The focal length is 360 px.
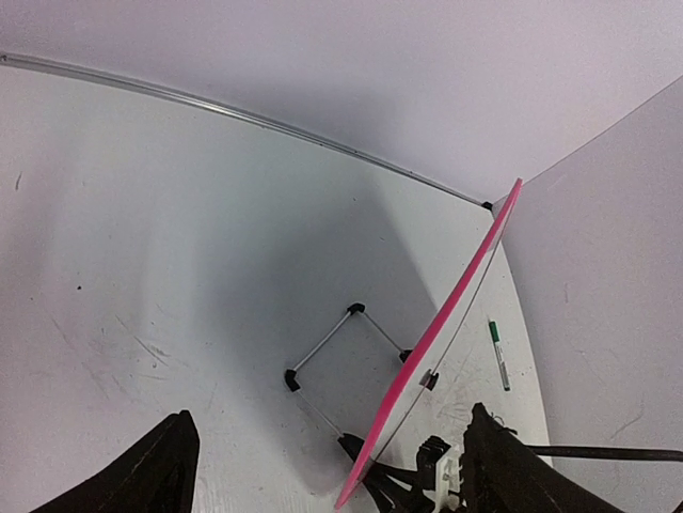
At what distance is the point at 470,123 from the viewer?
648 mm

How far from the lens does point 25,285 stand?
273mm

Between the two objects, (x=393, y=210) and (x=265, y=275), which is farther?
(x=393, y=210)

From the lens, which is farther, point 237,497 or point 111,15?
point 111,15

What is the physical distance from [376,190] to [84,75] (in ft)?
1.727

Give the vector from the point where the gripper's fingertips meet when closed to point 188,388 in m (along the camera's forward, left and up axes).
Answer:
(0.237, 0.146, -0.088)

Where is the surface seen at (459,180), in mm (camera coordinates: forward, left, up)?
(812, -300, 164)

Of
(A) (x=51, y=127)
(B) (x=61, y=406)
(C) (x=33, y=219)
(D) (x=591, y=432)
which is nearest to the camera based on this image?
(B) (x=61, y=406)

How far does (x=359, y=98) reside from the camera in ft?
1.905

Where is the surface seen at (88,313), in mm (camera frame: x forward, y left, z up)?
(303, 244, -64)

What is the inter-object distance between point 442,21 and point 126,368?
1.969ft

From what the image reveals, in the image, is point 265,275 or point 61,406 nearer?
point 61,406

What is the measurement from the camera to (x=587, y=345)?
644 mm

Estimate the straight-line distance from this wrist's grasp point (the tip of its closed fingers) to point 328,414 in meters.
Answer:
0.342

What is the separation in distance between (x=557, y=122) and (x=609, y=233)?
270 mm

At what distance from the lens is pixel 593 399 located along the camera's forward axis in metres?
0.599

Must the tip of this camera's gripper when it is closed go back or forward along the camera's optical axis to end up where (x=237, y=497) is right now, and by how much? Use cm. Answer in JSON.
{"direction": "forward", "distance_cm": 21.0}

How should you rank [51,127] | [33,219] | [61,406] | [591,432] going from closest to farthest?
1. [61,406]
2. [33,219]
3. [51,127]
4. [591,432]

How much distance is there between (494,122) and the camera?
0.646 m

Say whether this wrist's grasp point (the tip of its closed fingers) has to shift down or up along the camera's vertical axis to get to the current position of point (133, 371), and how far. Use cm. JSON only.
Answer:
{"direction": "down", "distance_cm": 6.7}

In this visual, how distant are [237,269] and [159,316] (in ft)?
0.368

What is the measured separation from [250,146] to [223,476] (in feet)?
1.436

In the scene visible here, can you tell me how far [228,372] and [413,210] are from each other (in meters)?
0.465

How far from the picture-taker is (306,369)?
1.361ft

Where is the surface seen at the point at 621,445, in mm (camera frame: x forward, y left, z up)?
(514, -604, -407)

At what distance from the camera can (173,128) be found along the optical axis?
45.5 centimetres

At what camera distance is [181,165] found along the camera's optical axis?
44.0cm
